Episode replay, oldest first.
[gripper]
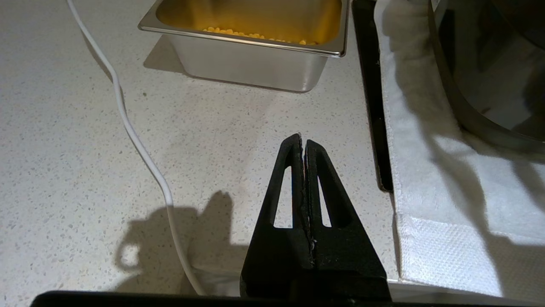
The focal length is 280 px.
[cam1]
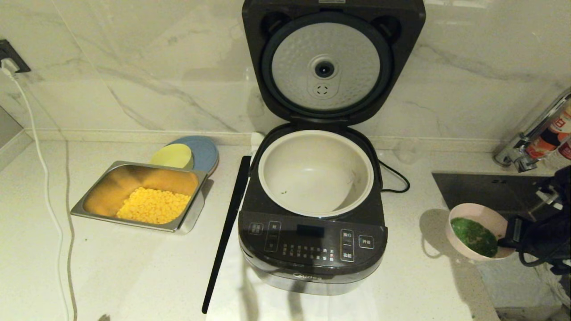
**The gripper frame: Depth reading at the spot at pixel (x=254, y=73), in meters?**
0.386

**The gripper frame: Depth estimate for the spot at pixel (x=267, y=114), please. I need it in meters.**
0.384

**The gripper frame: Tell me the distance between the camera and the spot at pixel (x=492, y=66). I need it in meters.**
0.297

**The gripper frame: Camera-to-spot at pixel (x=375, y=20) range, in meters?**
0.505

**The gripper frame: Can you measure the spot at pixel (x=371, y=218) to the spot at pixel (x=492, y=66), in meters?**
0.211

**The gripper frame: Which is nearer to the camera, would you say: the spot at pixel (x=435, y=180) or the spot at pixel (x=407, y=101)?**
spot at pixel (x=435, y=180)

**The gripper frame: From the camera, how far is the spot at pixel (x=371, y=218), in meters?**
0.308

